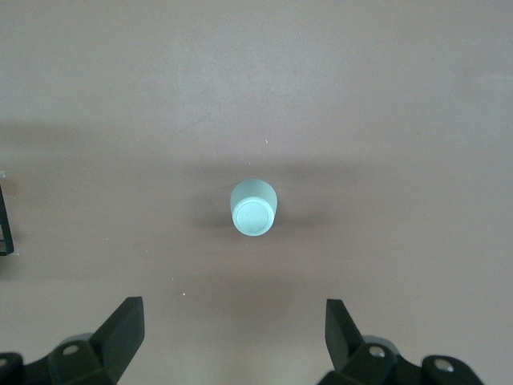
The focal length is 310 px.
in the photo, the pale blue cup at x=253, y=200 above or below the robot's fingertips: Above.
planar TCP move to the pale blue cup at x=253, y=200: Right: 0.7 cm, then up: 2.1 cm.
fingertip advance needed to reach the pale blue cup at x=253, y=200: 25.5 cm.
